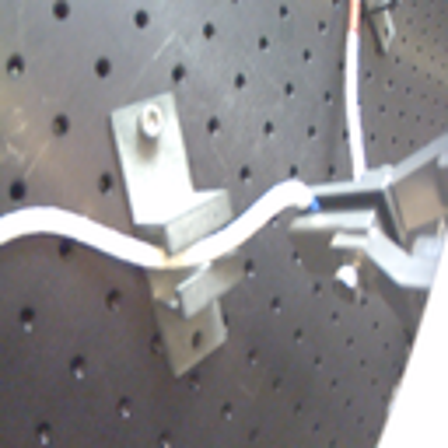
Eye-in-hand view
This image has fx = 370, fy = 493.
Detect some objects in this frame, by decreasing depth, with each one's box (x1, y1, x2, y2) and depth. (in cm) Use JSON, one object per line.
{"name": "silver metal bracket", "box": [112, 94, 245, 378], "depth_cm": 14.6}
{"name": "silver metal bolt", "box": [140, 105, 164, 140], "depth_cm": 14.5}
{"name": "white cable", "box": [0, 182, 315, 270], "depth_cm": 11.5}

